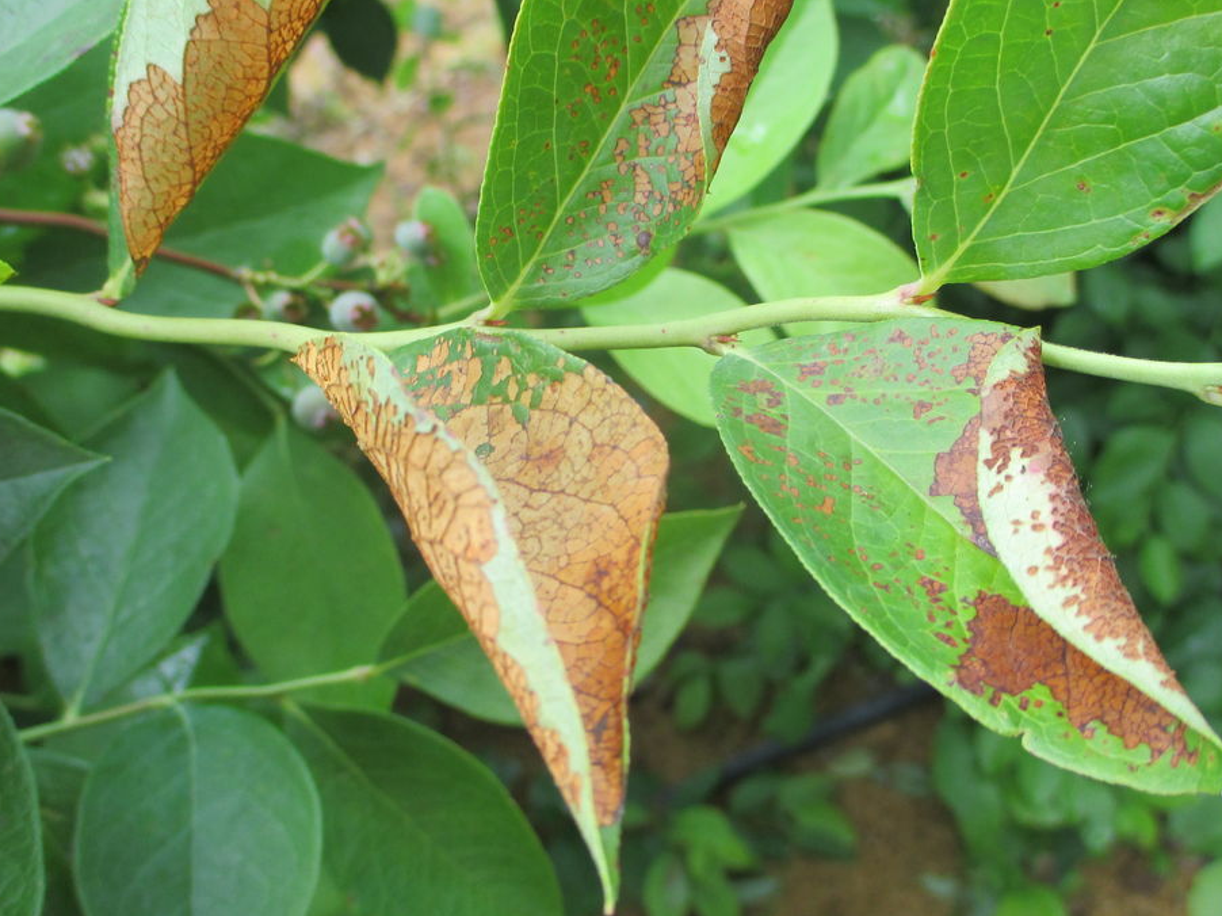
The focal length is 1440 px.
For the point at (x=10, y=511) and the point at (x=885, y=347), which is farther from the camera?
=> the point at (x=10, y=511)
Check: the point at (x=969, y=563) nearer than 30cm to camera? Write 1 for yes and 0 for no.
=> 1
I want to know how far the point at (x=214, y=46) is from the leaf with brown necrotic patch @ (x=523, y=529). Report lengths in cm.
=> 5.7cm
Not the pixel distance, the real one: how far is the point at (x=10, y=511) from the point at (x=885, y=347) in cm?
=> 10.1cm
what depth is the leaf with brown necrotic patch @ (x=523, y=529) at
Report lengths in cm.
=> 11.6cm
